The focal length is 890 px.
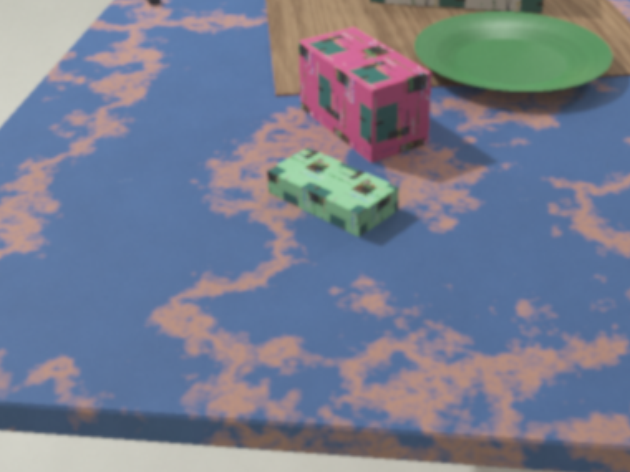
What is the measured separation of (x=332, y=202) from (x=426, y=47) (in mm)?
331

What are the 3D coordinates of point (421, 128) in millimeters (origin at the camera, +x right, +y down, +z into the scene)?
(99, -100, 820)

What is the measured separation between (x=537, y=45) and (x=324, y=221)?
0.413 m

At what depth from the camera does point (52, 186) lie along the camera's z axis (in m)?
0.792

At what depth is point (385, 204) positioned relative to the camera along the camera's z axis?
72.7cm

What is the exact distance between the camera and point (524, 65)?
95.6 cm

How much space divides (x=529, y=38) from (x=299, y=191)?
1.377 feet

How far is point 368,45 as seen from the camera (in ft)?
2.765

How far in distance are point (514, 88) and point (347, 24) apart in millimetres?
272

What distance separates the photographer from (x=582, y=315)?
0.632 metres

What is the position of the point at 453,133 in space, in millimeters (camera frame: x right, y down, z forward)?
(133, -99, 851)

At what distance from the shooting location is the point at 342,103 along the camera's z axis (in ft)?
2.690

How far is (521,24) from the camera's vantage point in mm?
1027

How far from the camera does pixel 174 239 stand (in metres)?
0.722
